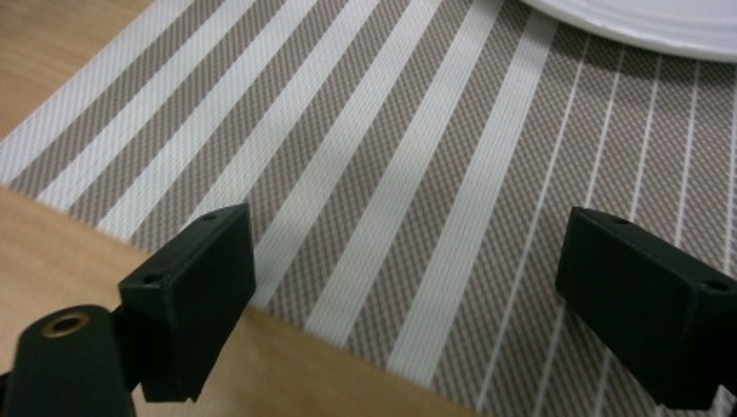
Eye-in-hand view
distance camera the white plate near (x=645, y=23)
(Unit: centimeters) The white plate near (x=645, y=23) sits about 12.2 centimeters away.
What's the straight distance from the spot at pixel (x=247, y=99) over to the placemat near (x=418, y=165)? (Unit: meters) About 0.063 meters, straight-line.
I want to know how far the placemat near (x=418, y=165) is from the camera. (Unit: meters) Close to 0.118 meters.
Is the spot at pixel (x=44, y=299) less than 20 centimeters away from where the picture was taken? yes
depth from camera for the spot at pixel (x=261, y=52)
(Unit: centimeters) 13.9 centimeters or so.
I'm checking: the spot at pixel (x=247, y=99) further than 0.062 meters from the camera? yes
